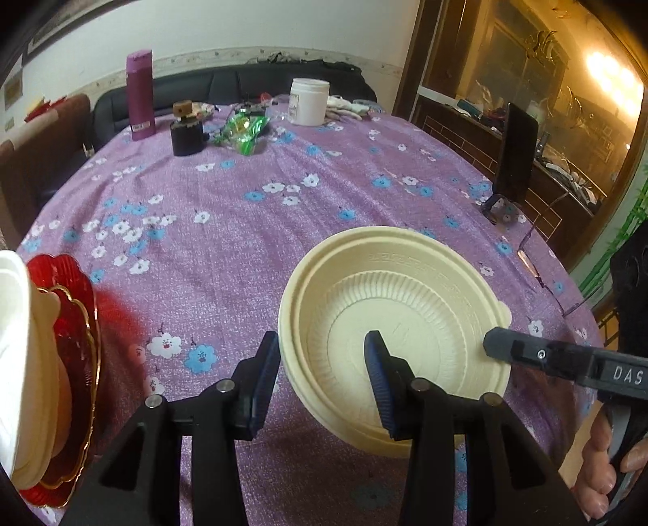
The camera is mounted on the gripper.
Depth reading at pixel <184, 393>, in centimetres? Roughly is fine. Return JSON.
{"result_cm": 13}
Quick one: depth of pixel <306, 266>, in centimetres? Roughly is fine. Return JSON.
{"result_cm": 14}
i need the depth for pixel <348, 223>
[centimetres] Roughly is fine. Return JSON.
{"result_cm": 27}
I'm wondering how far pixel <184, 393> is from pixel <306, 266>. [centimetres] Roughly is fine. Return JSON.
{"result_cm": 11}
At what distance from the camera does pixel <312, 68> appear, in centimetres? Roughly is fine. Return JSON.
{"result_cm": 116}
